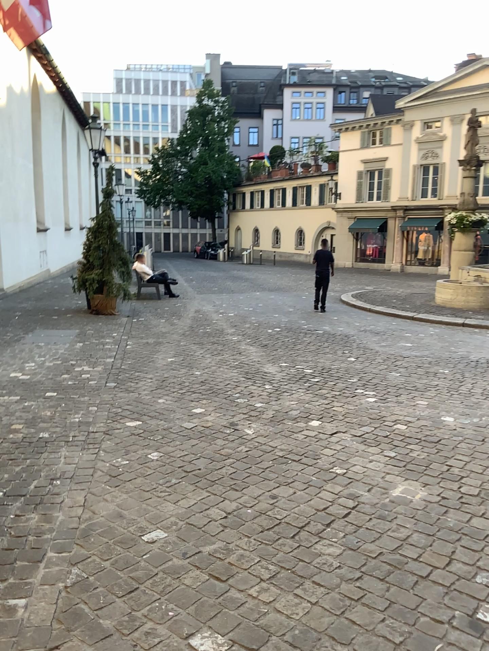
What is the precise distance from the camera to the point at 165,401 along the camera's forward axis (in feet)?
15.2

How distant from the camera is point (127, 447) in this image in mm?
3547

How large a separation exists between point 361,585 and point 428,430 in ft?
6.76

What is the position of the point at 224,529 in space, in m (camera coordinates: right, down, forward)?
(-0.09, 0.97, 2.50)

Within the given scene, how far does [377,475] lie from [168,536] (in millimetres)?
1317

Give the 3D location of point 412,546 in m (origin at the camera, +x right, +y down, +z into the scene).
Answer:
(0.74, 1.00, 2.37)

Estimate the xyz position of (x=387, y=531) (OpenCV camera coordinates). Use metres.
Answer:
(0.66, 0.98, 2.49)

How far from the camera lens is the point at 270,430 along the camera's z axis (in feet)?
13.0

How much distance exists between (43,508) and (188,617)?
1.14m

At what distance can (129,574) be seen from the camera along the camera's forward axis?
84.1 inches

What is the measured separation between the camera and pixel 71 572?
7.05ft

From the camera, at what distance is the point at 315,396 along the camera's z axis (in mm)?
4812

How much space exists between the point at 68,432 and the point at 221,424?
1094 millimetres

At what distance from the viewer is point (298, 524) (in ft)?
8.40

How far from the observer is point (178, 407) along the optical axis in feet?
14.7

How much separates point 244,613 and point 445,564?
886mm

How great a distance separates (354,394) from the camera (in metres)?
4.89
